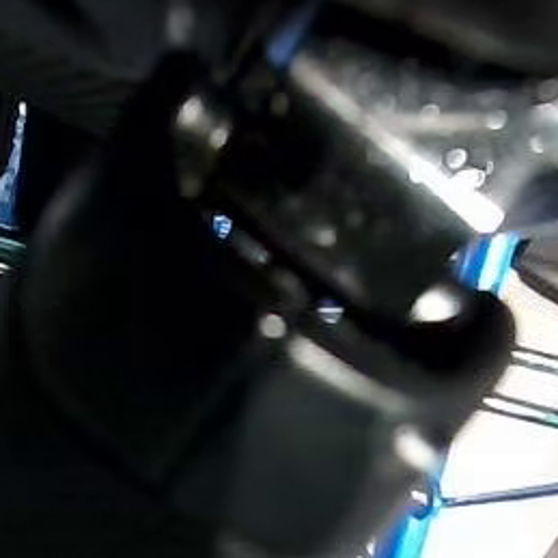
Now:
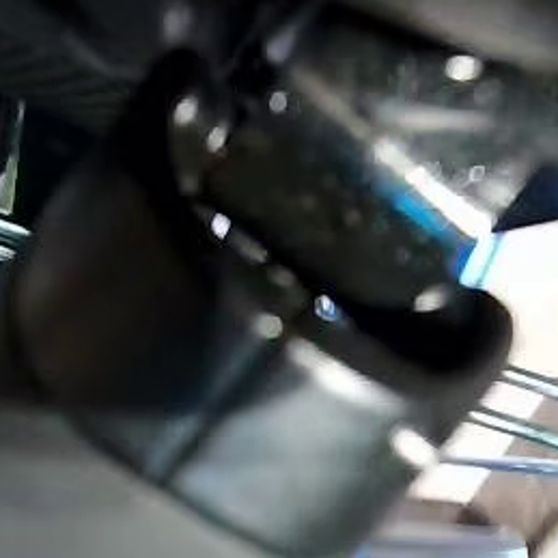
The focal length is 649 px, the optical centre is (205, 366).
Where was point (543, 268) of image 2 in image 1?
[528, 436]
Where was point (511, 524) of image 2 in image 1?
out of view
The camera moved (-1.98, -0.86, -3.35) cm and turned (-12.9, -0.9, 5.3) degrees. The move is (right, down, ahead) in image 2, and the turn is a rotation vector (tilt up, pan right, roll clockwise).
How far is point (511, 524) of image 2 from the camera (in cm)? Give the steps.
In image 1: out of view, so can't triangulate
Depth ~ 102.8 cm
